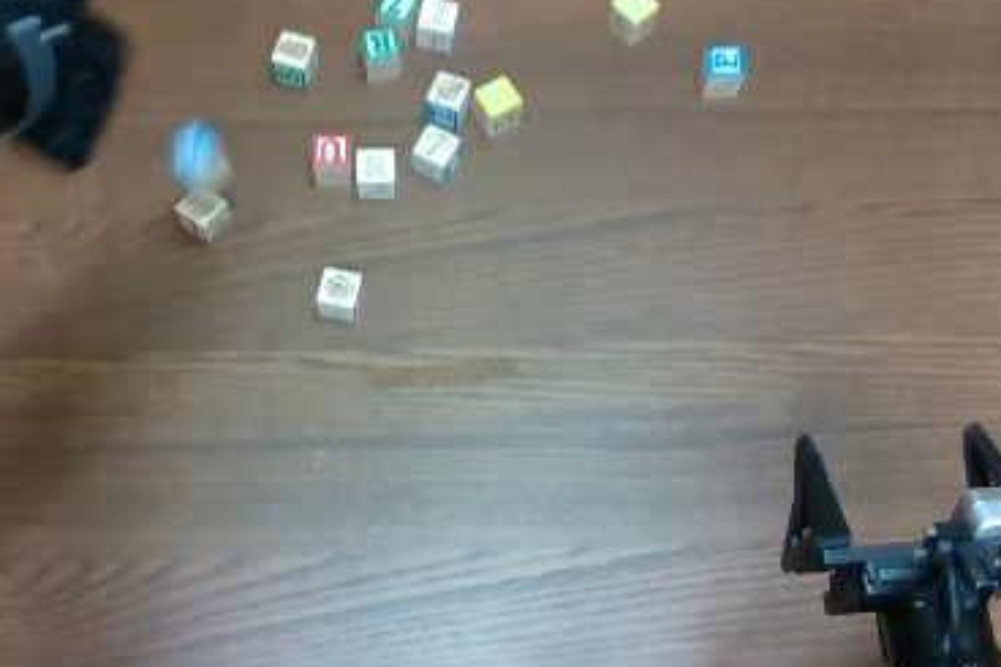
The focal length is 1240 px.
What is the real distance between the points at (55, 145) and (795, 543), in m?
0.473
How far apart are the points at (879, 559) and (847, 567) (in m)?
0.019
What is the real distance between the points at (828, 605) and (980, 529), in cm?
10.8
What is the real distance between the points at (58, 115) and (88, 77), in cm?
2.5
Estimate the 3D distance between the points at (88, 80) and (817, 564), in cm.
46.6
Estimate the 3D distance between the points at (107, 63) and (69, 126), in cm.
3.8
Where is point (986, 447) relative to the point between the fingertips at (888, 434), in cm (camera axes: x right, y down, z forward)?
4.9, 0.7, -2.0
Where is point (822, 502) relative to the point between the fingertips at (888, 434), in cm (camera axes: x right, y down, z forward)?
-5.2, 3.7, -3.9
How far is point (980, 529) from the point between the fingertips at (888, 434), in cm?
8.0
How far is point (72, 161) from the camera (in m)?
0.606
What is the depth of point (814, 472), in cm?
71.9
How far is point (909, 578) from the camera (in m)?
0.679
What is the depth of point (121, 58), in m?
0.583
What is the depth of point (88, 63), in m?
0.585
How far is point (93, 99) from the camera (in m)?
0.591
